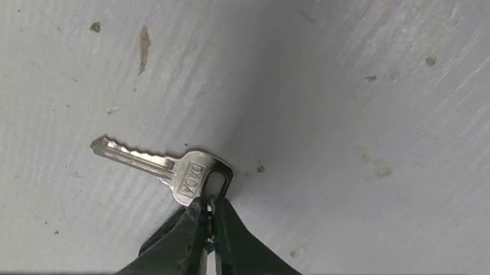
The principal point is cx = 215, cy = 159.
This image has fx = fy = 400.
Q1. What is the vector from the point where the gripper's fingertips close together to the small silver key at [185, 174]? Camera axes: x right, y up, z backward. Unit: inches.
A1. (-0.4, 0.5, -0.1)

